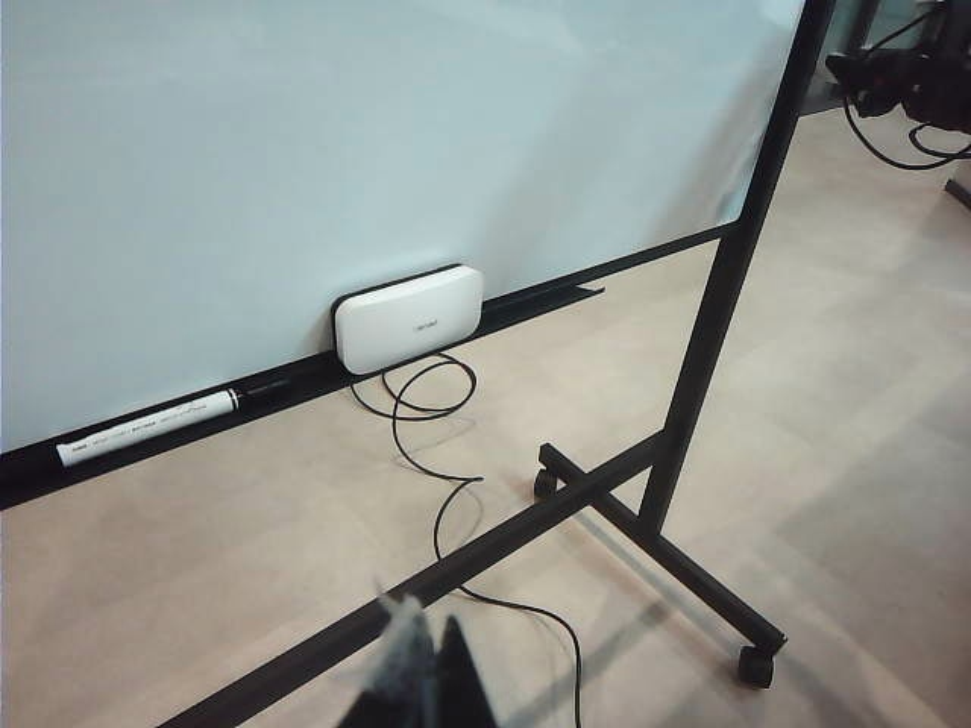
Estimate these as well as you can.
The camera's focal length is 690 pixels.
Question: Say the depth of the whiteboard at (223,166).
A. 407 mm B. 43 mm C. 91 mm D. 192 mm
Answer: A

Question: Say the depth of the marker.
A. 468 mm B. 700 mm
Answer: A

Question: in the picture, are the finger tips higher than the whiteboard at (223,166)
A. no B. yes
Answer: A

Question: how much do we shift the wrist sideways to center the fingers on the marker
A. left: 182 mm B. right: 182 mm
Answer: A

